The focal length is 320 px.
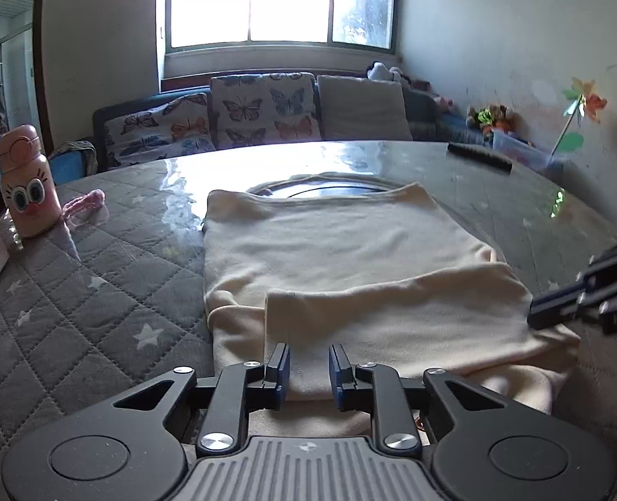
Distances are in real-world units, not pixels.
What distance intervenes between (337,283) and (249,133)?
1.625 m

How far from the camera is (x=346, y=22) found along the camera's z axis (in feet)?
7.799

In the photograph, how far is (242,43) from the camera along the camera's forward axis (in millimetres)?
2225

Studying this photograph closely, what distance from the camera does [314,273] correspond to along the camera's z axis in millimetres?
271

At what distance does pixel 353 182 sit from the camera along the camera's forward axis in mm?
460

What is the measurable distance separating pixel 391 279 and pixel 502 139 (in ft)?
5.786

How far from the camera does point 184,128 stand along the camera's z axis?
5.117ft

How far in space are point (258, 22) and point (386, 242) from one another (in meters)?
2.777

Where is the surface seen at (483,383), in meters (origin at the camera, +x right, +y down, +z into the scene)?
(0.106, 0.079, 0.157)

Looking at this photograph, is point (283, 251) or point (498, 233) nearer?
point (283, 251)

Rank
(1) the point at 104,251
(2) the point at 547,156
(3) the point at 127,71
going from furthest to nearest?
1. (3) the point at 127,71
2. (2) the point at 547,156
3. (1) the point at 104,251

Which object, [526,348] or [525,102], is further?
[525,102]

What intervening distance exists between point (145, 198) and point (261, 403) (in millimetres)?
395

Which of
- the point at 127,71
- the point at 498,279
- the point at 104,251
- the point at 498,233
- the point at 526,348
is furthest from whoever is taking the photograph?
the point at 127,71

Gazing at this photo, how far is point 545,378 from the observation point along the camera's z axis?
14.6 centimetres

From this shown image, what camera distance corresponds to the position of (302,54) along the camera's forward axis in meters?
2.347

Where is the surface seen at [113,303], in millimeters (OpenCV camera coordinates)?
(-166, 42, 227)

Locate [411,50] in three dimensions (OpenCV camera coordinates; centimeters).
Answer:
(94.9, -189.6, 240.8)

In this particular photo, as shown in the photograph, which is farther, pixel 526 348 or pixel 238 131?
pixel 238 131

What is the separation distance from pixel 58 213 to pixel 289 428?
432 millimetres

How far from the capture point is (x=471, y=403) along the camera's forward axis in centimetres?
7.5

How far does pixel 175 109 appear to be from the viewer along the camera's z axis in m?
1.526

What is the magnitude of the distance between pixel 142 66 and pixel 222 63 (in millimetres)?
837
